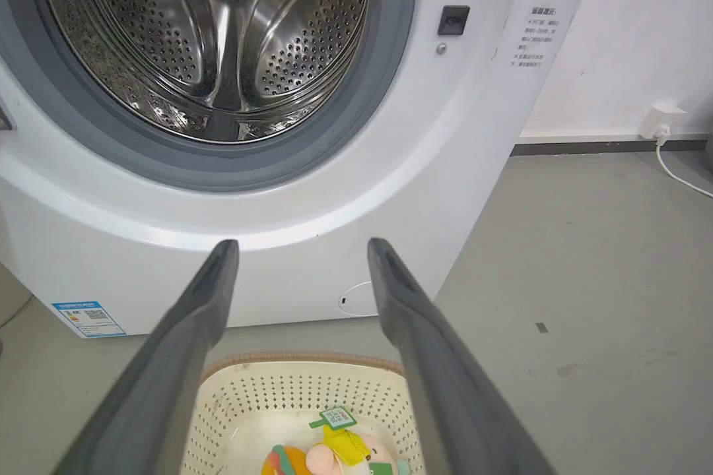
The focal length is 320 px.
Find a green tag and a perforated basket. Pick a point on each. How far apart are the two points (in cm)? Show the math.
Green tag: pixel (337, 417), depth ~ 43.6 cm
Perforated basket: pixel (267, 391), depth ~ 44.4 cm
Gap in the image plane ~ 10.2 cm
Depth gap = 44.4 - 43.6 = 0.8 cm
Distance = sqrt(gap in the image plane**2 + depth gap**2) = sqrt(10.2**2 + 0.8**2) = 10.2 cm
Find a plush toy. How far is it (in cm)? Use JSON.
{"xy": [284, 459], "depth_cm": 38.1}
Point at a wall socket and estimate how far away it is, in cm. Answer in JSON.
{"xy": [651, 123], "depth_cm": 89.6}
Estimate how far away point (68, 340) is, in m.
0.57
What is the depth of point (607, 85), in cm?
83.1
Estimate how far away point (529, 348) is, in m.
0.56
